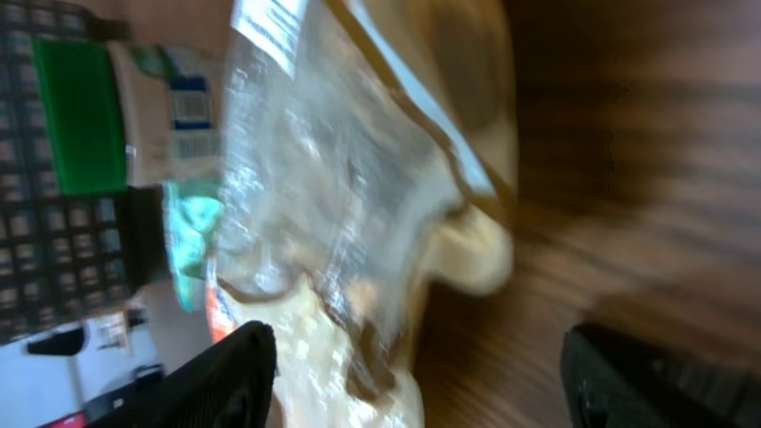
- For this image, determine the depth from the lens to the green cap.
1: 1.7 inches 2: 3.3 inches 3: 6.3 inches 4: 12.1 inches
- 3
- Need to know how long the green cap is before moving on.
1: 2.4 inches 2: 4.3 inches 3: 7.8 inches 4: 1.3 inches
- 1
